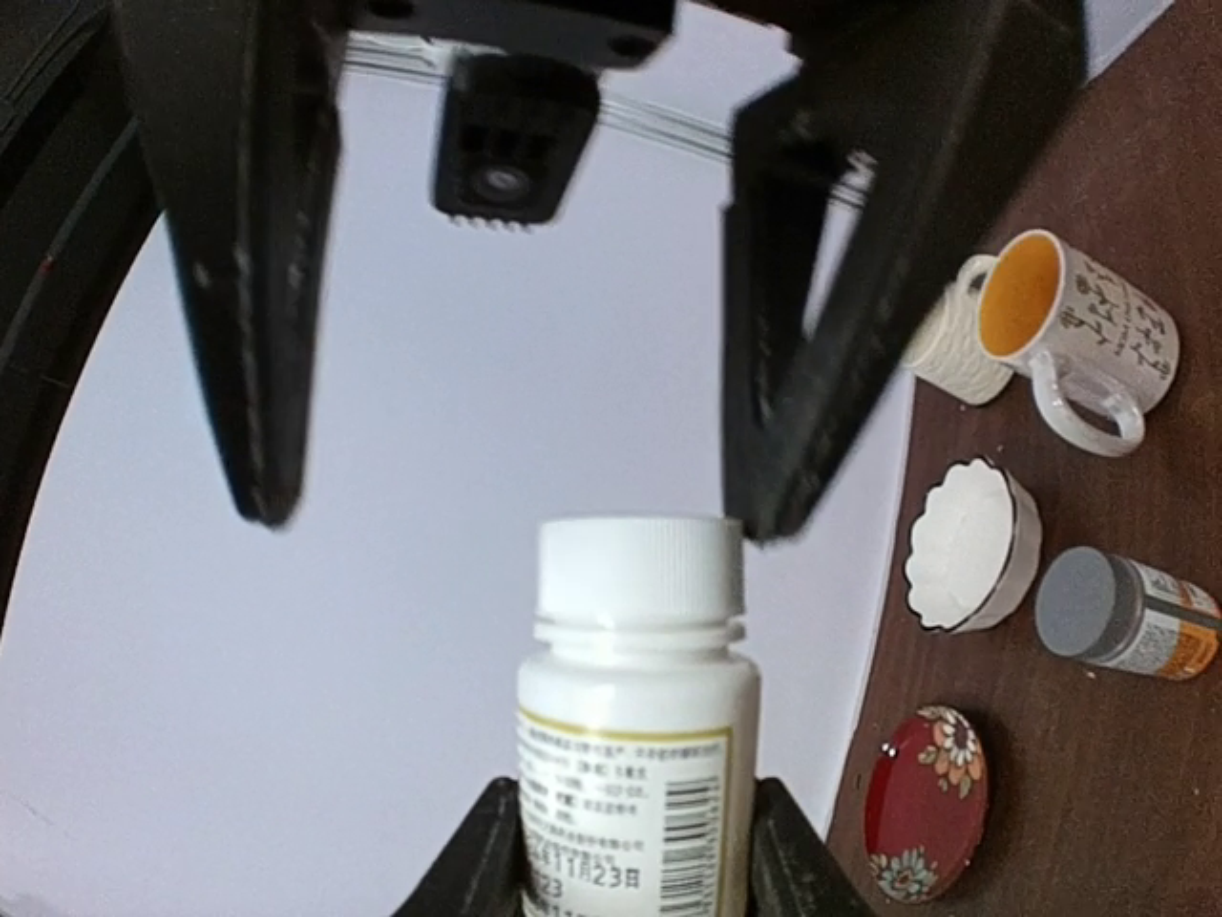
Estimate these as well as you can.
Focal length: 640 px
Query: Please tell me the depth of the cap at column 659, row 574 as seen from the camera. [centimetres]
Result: 7.6 centimetres
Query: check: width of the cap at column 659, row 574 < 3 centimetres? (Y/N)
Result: Y
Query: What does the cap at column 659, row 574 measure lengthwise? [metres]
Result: 0.026 metres
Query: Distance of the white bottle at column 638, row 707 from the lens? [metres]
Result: 0.071 metres
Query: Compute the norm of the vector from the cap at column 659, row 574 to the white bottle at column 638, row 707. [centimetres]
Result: 1.6 centimetres
